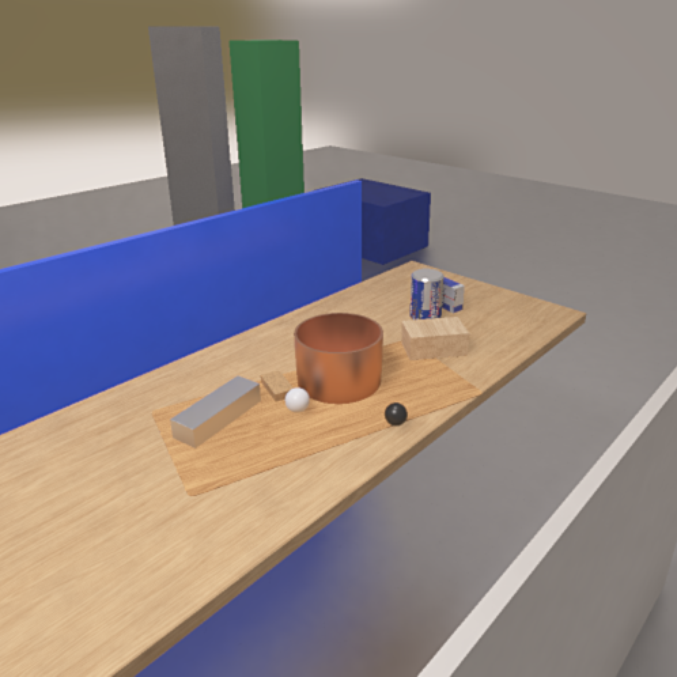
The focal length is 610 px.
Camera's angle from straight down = 62°
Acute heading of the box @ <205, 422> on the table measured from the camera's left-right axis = 56°
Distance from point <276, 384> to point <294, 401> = 9 centimetres
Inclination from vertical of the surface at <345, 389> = 2°
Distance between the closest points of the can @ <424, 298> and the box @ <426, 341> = 8 centimetres
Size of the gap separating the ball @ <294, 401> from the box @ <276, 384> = 2 centimetres
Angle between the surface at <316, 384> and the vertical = 2°
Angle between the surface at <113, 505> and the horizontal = 0°
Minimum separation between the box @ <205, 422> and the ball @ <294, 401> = 5 centimetres
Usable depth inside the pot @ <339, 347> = 10 centimetres
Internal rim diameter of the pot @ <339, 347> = 16 centimetres
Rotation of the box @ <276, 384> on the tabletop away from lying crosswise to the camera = 63°
